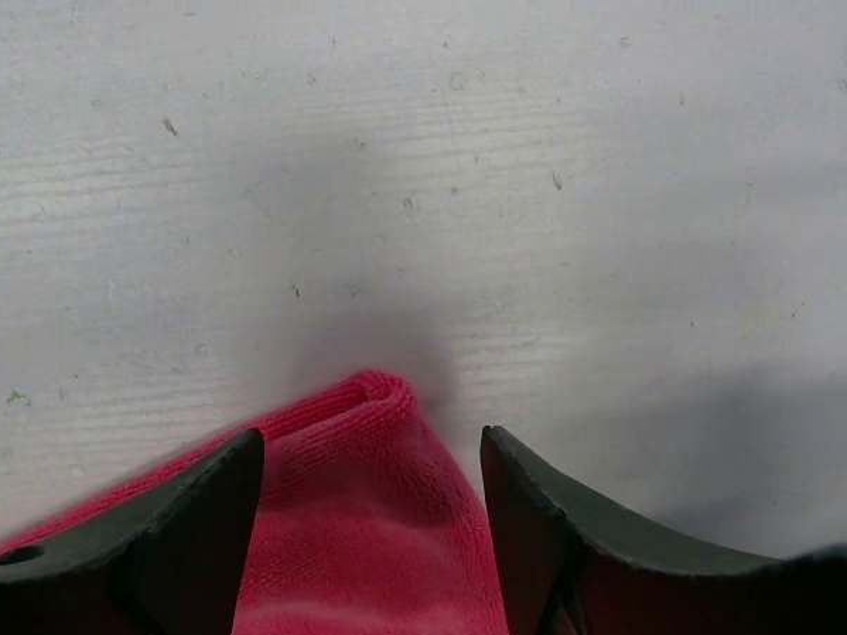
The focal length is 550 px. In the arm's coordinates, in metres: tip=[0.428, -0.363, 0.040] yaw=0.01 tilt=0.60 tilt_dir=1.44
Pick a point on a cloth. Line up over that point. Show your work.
Cloth: at (371, 576)
Where the gripper would land: (372, 431)
Gap right in the image ≈ 0.000 m
Gap up in the image ≈ -0.049 m
Image right, in the arm's axes = (cos(yaw), sin(yaw)) = (cos(0.01), sin(0.01)) = (1.000, 0.010)
Image up, in the arm's axes = (-sin(yaw), cos(yaw)) = (-0.010, 1.000)
Move = gap right * image right + gap up * image up = 0.000 * (1.000, 0.010) + (-0.049) * (-0.010, 1.000) = (0.000, -0.049) m
New position = tip + move = (0.428, -0.363) + (0.000, -0.049) = (0.428, -0.412) m
Distance to move = sqrt(0.000^2 + (-0.049)^2) = 0.049 m
Lined up already (within 0.02 m)? 0.049 >= 0.02, so no
